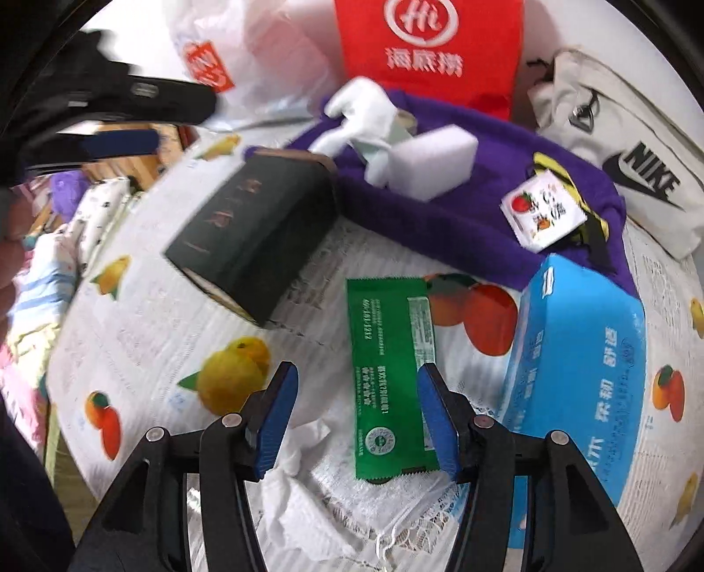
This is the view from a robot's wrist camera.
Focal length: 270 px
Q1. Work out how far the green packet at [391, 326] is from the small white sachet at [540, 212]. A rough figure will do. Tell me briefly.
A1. 155 millimetres

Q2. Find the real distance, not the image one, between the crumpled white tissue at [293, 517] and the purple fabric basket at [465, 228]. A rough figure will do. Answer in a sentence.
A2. I get 214 millimetres.

